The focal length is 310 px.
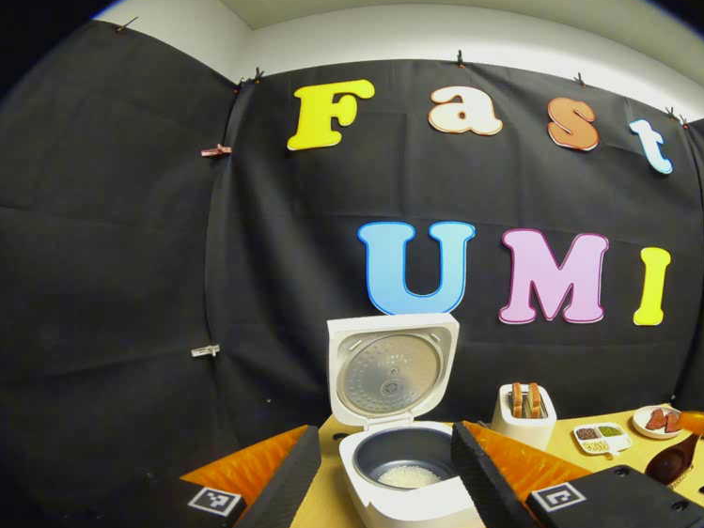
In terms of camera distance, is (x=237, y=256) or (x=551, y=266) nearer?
(x=551, y=266)

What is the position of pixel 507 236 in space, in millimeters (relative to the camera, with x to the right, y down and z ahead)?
(440, -99, 777)

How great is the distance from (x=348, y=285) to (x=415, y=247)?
232 millimetres

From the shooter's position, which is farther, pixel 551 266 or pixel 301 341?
pixel 301 341

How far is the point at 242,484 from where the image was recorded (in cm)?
7.5

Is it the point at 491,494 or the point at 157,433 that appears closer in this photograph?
the point at 491,494

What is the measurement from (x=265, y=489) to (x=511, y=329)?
856mm

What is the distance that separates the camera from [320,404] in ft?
2.904

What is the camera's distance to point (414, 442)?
492 millimetres

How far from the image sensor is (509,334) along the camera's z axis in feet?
2.502

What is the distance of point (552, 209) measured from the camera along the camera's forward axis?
0.749 metres

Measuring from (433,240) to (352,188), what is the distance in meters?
0.302

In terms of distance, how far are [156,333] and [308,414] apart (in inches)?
22.77

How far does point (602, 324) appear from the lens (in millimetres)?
684

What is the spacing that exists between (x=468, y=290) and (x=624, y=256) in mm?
577

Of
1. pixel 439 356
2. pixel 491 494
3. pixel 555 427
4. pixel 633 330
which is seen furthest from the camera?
pixel 633 330

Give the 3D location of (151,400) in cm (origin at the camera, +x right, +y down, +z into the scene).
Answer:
(-57.3, 40.8, 62.0)

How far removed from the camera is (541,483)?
0.195 ft

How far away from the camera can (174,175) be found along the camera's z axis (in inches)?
30.64

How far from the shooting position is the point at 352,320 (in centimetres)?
47.6

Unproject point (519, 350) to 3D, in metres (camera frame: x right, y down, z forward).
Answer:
(0.492, 0.283, 0.751)

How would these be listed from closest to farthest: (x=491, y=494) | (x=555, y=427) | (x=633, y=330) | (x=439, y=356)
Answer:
(x=491, y=494), (x=439, y=356), (x=555, y=427), (x=633, y=330)

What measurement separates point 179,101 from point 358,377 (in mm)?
1064
